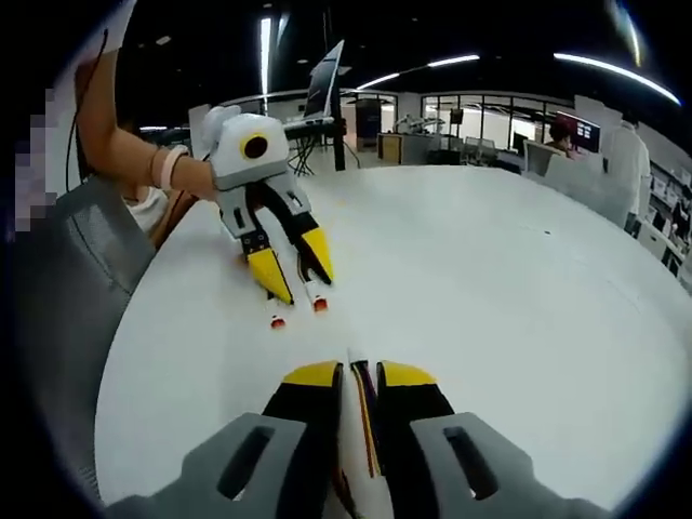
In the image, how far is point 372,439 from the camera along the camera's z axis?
3.42 inches

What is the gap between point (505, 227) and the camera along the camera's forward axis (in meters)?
0.292

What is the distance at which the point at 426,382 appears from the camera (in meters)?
0.087

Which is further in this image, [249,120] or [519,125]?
[519,125]

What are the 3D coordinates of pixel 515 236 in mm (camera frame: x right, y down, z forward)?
(233, -40, 268)

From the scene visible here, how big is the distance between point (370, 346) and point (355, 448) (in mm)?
67

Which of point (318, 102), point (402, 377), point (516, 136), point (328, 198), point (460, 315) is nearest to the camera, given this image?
point (402, 377)

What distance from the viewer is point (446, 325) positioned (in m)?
0.151

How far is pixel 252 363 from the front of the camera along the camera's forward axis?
0.418 ft

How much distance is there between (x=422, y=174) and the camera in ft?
1.907

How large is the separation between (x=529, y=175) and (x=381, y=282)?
2230mm

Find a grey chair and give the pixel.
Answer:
(65, 280)

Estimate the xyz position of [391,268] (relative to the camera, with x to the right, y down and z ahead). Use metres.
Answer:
(0.036, 0.005, 0.212)

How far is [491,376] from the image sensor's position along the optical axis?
0.366 ft

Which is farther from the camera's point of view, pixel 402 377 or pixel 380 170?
pixel 380 170

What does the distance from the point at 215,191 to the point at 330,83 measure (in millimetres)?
477

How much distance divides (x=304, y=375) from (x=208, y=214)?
419 mm

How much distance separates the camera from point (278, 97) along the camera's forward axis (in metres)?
4.548
